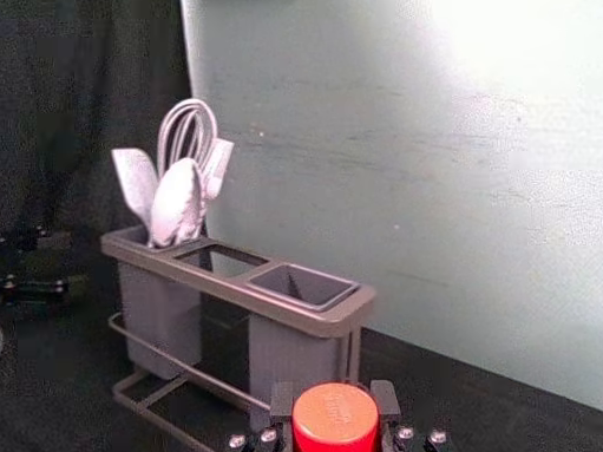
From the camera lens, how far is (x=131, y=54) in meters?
0.947

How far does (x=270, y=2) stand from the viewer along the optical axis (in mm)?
894

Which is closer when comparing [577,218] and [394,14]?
[577,218]

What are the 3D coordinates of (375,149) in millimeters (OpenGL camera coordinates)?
(134, 139, -843)

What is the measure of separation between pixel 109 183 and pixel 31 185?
155 millimetres

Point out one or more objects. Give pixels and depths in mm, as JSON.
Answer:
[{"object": "red cap", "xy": [336, 437], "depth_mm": 133}]

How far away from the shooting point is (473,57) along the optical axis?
28.09 inches

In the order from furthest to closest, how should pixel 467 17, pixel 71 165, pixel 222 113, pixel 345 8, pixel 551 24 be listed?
1. pixel 222 113
2. pixel 71 165
3. pixel 345 8
4. pixel 467 17
5. pixel 551 24

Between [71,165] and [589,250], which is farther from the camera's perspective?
[71,165]

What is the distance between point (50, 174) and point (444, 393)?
0.828 m

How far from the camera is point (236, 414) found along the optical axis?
1.391ft

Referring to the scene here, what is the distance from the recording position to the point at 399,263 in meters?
0.870

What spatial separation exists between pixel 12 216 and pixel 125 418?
63.8 centimetres

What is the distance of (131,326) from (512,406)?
0.368 m

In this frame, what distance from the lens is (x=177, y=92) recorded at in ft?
3.169

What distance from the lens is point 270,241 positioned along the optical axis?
3.414 ft

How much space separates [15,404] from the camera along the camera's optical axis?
16.71 inches

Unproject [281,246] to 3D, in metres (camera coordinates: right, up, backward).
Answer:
(-0.044, -0.044, -1.025)
